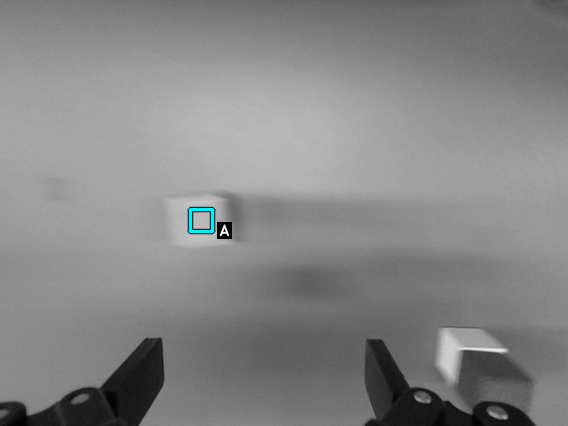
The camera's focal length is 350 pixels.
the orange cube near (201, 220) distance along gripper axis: 18.6 cm.
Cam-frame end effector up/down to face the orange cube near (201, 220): Up.
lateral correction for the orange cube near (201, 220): Left.
